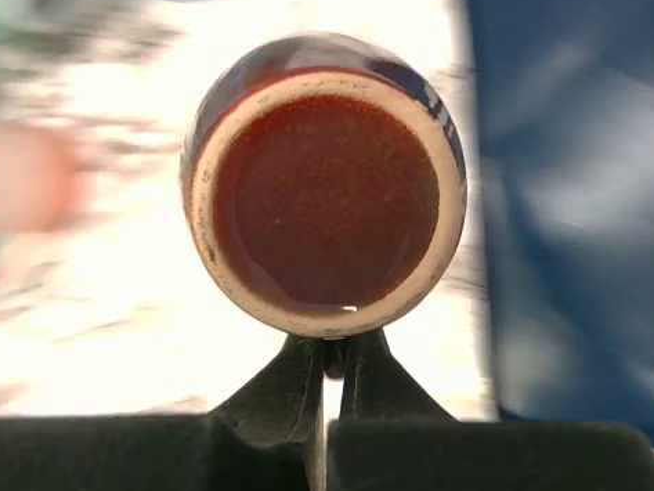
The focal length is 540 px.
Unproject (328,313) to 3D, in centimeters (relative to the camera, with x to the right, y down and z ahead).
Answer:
(0.0, 1.1, 8.7)

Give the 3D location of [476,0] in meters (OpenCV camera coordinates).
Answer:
(0.082, -0.135, 0.293)

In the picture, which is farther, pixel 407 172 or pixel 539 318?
pixel 539 318

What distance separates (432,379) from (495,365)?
4.1cm

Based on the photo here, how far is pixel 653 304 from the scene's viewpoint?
26.1 centimetres

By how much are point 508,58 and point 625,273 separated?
0.13 metres

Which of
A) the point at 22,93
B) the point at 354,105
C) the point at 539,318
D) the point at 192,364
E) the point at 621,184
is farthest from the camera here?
the point at 22,93

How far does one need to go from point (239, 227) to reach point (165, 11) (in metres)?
0.37

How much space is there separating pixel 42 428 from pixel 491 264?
0.28 m

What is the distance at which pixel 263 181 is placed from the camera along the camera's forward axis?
8.4 centimetres

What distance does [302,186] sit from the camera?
0.274 feet

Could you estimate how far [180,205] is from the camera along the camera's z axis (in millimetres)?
404

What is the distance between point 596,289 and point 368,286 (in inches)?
9.11

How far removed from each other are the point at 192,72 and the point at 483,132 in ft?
0.70

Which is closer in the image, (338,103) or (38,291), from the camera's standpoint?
(338,103)

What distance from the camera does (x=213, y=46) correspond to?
38.0cm

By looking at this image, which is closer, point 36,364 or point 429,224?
point 429,224

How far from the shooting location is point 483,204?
29.8cm

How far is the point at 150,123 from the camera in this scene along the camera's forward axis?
0.41 m

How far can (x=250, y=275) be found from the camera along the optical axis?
0.09 m

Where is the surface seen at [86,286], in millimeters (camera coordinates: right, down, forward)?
(-196, 34, 457)

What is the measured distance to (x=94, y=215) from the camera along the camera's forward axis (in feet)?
1.47

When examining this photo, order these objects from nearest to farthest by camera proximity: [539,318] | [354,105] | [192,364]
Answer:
[354,105] < [539,318] < [192,364]
